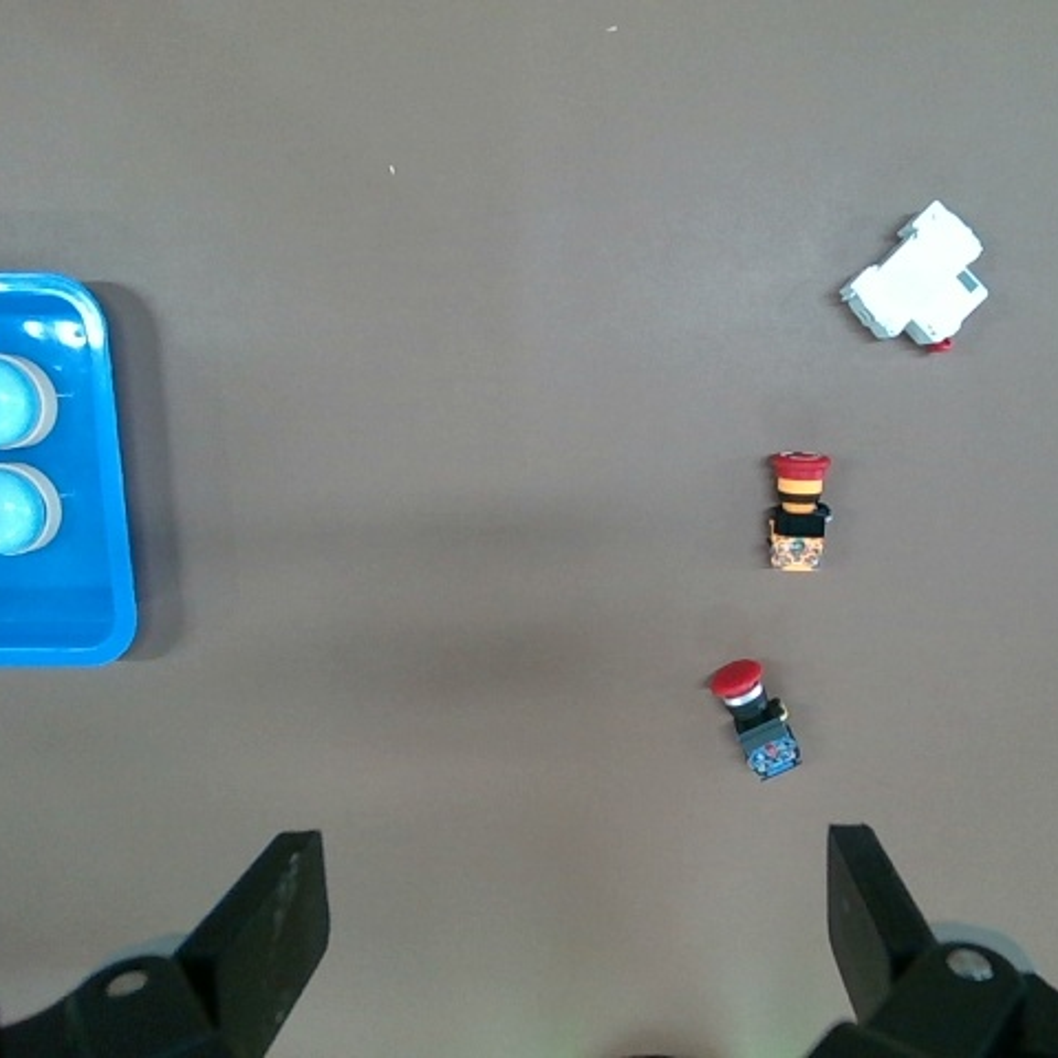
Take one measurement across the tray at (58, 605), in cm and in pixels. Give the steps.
Real size ~ 26.0 cm
Opposite edges: (29, 274), (29, 664)
Size in the image = 664 - 274 = 390 px
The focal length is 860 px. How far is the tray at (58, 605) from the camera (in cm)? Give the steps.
Depth = focal length * real size / size in the image = 860 * 26.0 / 390 = 57.3 cm
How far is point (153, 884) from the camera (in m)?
0.648
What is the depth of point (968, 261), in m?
0.528
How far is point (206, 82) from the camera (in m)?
0.549
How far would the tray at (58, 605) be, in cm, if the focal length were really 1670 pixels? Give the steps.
Depth = focal length * real size / size in the image = 1670 * 26.0 / 390 = 111.3 cm
